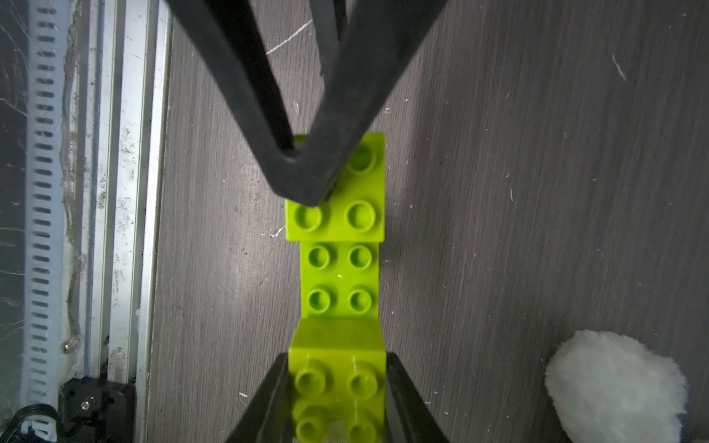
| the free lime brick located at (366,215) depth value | 3 inches |
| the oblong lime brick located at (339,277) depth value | 4 inches |
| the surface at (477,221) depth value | 8 inches |
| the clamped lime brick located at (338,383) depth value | 3 inches |
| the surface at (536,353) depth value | 9 inches |
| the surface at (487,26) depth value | 8 inches |
